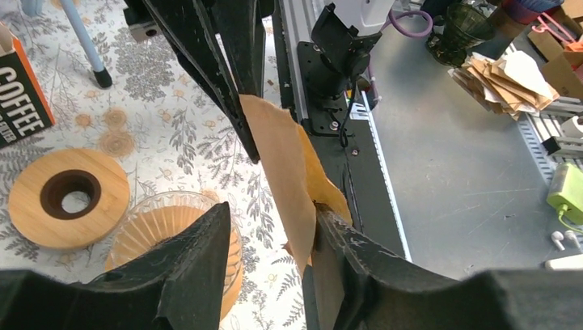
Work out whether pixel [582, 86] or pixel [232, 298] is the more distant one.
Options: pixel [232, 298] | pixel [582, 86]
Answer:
pixel [582, 86]
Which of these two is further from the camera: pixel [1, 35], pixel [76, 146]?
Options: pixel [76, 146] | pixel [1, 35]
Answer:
pixel [76, 146]
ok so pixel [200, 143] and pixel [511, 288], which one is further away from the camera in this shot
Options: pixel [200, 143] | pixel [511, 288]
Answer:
pixel [200, 143]
